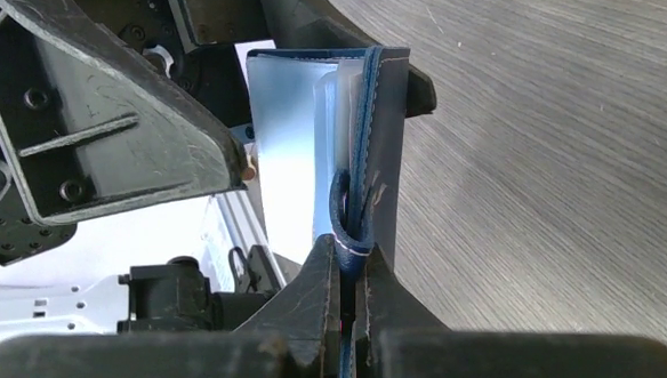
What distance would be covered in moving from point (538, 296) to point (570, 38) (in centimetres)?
14.7

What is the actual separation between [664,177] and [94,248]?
730 mm

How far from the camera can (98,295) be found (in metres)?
0.445

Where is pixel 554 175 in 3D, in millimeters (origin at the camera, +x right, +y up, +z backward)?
(123, 8, -268)

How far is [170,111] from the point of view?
0.413 ft

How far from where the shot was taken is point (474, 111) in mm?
328

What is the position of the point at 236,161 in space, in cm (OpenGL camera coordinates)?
(-2.3, 0.7, -12.1)

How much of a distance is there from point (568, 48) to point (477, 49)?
7.2 centimetres

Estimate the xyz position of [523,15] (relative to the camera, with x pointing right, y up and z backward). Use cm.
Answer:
(12.0, 11.0, -30.5)

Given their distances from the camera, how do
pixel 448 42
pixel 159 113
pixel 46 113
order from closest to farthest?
1. pixel 159 113
2. pixel 46 113
3. pixel 448 42

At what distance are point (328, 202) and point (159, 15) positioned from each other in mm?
122

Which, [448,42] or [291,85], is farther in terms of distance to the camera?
[448,42]

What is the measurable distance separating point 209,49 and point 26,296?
0.337m

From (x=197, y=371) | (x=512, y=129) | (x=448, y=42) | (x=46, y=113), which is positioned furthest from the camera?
(x=448, y=42)

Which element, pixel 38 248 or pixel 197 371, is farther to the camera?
pixel 38 248

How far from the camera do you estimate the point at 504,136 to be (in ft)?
0.994

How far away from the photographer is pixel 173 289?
454mm

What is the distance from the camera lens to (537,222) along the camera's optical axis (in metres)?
0.273

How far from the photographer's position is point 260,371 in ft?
0.113

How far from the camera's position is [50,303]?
0.432 metres

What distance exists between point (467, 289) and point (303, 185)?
19.8cm

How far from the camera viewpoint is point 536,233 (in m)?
0.273

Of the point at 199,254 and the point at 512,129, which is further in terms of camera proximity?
the point at 199,254
